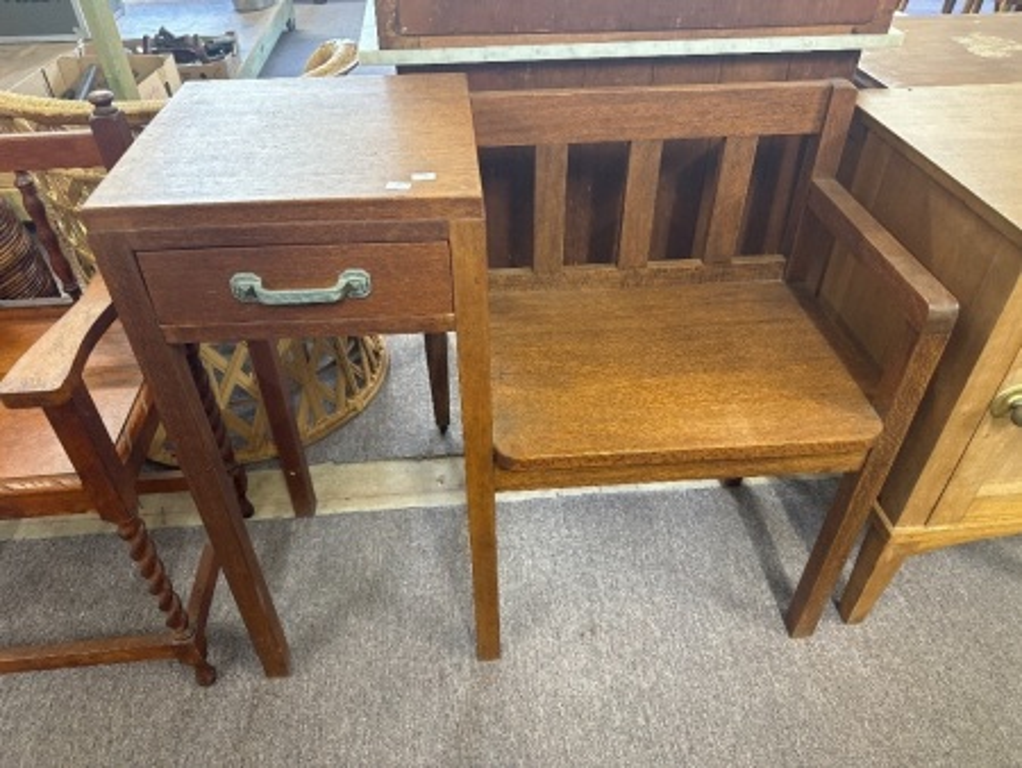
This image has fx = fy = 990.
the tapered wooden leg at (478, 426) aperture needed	33 mm.
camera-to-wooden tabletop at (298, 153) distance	1124 mm.
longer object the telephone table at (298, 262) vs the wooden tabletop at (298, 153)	The telephone table.
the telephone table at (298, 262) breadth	415 mm.
